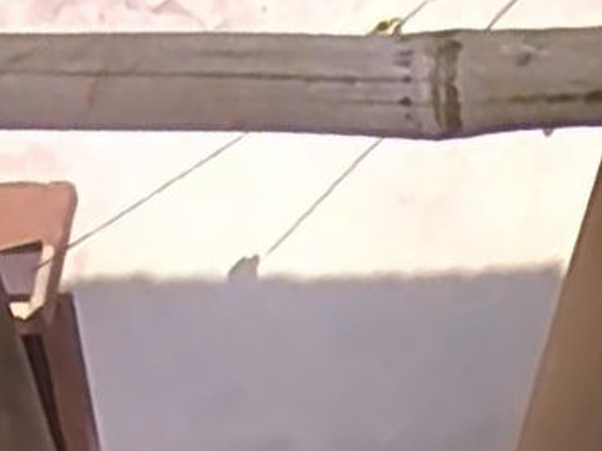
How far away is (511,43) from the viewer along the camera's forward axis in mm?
444

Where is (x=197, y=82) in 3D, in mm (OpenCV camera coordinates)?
(-37, -51, 453)

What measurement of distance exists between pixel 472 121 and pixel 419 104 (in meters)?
0.020

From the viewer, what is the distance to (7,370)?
57.8 centimetres

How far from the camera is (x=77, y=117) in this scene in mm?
455

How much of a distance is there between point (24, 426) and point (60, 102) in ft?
0.712

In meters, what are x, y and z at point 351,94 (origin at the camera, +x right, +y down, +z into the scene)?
(0.018, -0.046, 0.442)

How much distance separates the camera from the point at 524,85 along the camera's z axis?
433mm

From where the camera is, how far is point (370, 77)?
1.451 feet

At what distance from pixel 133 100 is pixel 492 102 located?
12.7cm

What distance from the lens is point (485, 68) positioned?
17.17 inches

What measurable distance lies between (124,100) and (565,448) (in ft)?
0.993

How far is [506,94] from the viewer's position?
434 millimetres

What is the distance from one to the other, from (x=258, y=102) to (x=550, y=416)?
0.871 feet

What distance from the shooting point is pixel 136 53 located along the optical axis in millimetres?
452

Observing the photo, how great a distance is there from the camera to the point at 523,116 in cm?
44.0

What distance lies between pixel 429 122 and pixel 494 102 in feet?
0.078

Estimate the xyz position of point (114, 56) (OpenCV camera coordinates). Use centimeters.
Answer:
(-6.6, -6.0, 44.9)
